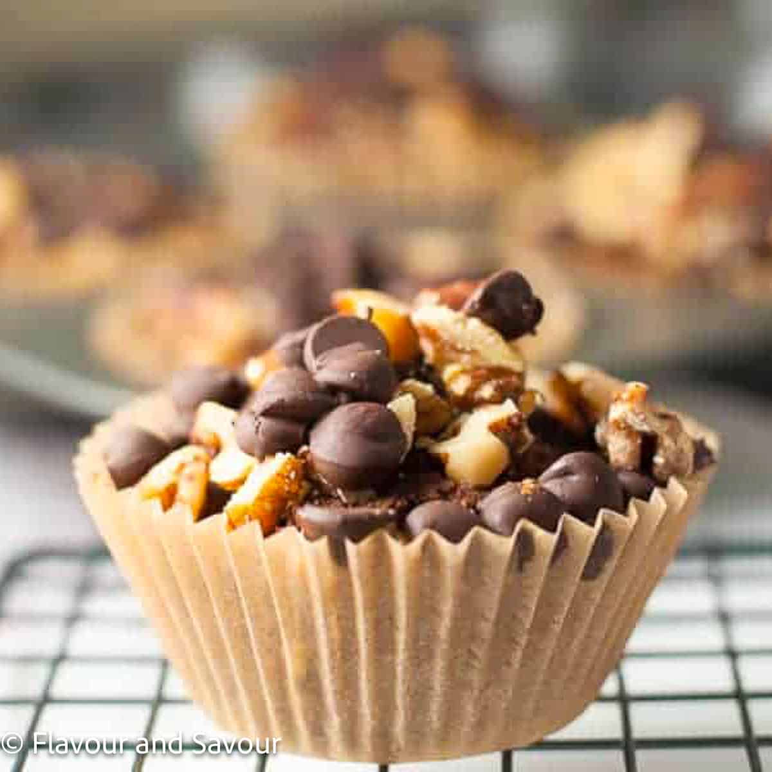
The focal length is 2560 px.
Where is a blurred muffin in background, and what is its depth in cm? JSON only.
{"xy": [300, 298], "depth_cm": 39.4}
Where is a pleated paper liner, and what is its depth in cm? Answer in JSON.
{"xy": [386, 619], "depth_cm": 26.3}
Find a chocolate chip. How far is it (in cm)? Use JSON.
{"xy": [341, 520], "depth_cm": 25.5}
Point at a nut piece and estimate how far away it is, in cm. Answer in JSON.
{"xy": [469, 356], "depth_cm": 27.5}
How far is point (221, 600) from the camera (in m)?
0.269
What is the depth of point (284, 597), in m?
0.263
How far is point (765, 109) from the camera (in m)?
0.522
